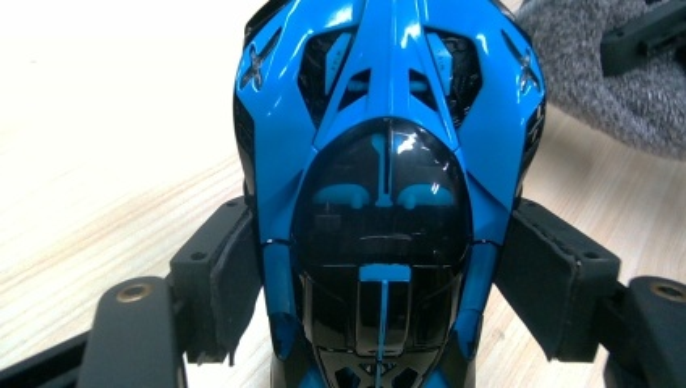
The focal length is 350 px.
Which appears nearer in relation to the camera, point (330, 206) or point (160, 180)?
point (330, 206)

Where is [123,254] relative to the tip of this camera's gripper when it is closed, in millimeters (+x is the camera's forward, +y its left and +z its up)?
(56, 116, -22)

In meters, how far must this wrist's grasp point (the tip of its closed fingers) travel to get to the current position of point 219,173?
0.122

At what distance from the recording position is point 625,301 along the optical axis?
0.189 feet

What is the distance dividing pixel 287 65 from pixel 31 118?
0.217 m

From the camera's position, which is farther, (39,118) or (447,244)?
(39,118)

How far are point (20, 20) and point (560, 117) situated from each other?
0.409 metres

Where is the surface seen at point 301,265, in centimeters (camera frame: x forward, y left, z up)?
(7.8, 0.9, -1.6)

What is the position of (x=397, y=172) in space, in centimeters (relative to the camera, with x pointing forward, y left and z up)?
(7.1, -1.1, 0.4)

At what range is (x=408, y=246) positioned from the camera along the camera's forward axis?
7.4 cm

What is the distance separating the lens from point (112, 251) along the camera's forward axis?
0.170 m

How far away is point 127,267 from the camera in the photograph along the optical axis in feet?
0.546

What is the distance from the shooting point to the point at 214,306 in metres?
0.065

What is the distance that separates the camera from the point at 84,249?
0.551 ft

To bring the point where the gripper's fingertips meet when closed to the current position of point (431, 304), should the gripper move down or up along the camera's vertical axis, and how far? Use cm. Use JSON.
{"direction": "down", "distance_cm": 1.7}

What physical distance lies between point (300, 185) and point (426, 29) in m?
0.040

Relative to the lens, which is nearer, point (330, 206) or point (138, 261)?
point (330, 206)

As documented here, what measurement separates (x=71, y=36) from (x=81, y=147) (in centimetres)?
10.8

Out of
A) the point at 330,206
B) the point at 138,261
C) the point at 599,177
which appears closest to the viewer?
the point at 330,206

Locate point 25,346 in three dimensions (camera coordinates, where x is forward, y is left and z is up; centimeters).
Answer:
(14.3, 13.0, -6.3)

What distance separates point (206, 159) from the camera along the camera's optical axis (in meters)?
0.207

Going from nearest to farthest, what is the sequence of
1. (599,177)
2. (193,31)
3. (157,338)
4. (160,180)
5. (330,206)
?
(157,338) → (330,206) → (160,180) → (599,177) → (193,31)

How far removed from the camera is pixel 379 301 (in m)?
0.076

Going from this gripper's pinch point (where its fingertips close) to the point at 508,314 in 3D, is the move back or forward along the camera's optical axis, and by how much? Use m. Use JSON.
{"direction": "forward", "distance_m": 0.069}

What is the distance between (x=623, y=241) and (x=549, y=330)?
0.206 metres

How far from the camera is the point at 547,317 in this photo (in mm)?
67
